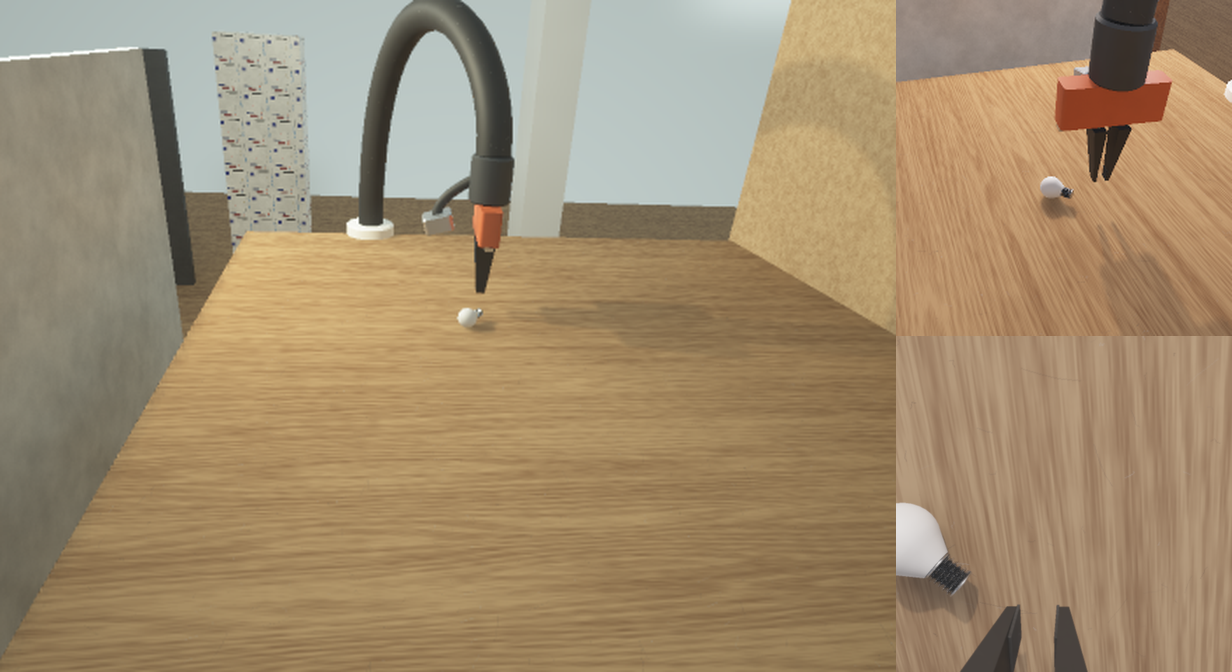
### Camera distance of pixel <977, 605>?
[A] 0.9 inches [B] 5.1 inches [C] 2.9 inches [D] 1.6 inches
B

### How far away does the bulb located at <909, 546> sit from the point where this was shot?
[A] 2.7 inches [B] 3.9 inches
B

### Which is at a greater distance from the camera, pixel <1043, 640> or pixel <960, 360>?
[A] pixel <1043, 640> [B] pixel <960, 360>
A

